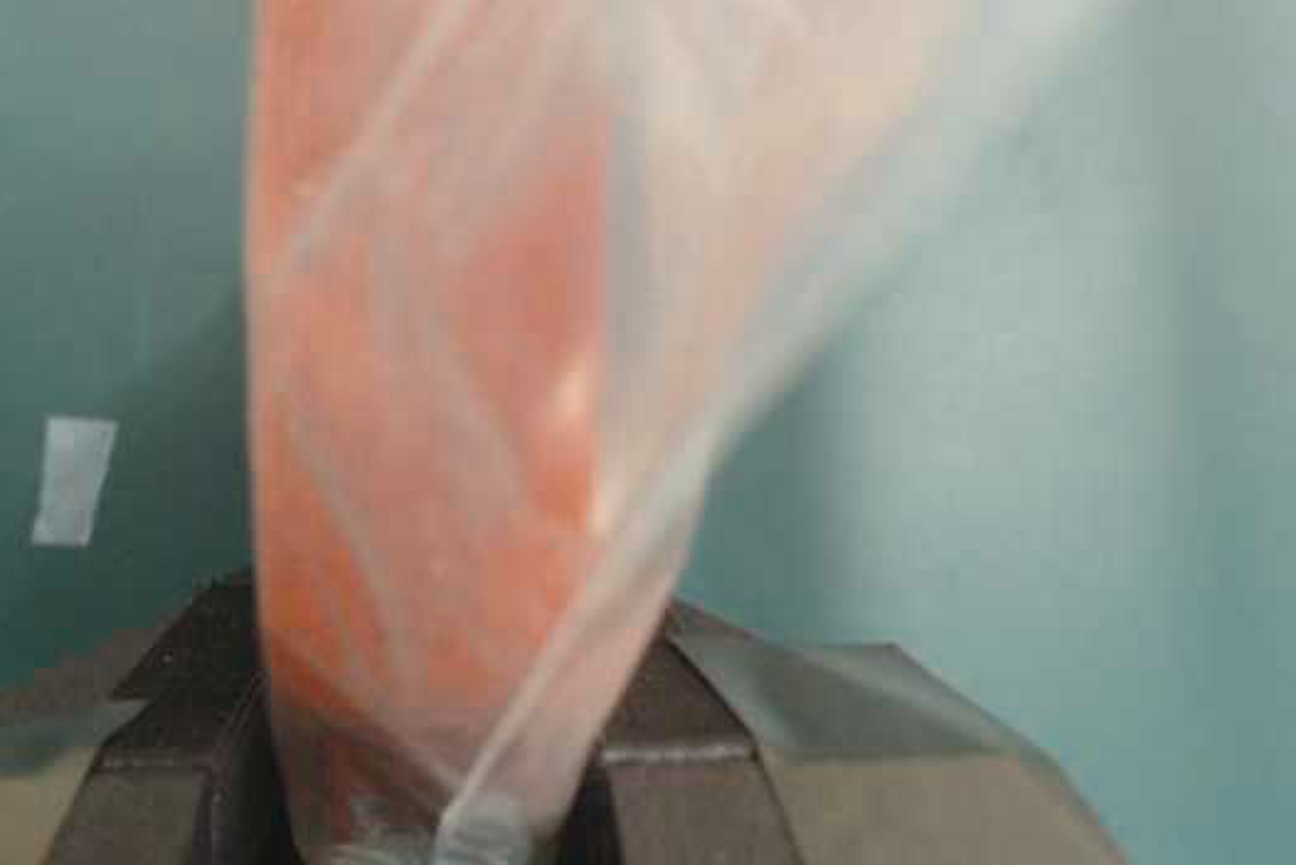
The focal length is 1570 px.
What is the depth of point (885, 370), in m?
0.171
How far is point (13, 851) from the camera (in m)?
0.076
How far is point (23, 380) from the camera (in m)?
0.161
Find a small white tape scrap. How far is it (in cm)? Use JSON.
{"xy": [77, 447], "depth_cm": 15.8}
